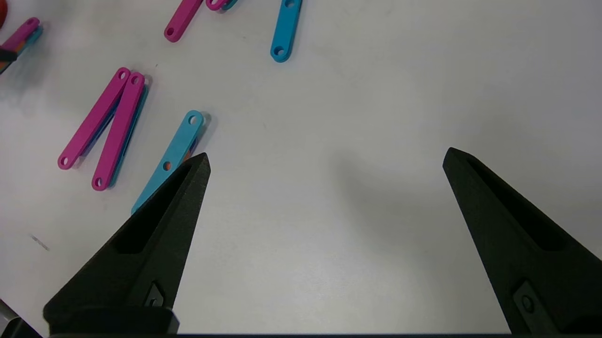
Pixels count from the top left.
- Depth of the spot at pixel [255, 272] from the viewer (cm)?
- About 25.6 centimeters
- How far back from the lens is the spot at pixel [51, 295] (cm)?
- About 31.2 centimeters
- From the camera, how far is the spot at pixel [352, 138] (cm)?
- About 25.6 centimeters
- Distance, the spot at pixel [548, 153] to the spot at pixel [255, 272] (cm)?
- About 23.9 centimeters
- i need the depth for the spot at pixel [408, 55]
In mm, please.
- About 257 millimeters
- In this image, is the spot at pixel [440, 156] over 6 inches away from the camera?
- Yes
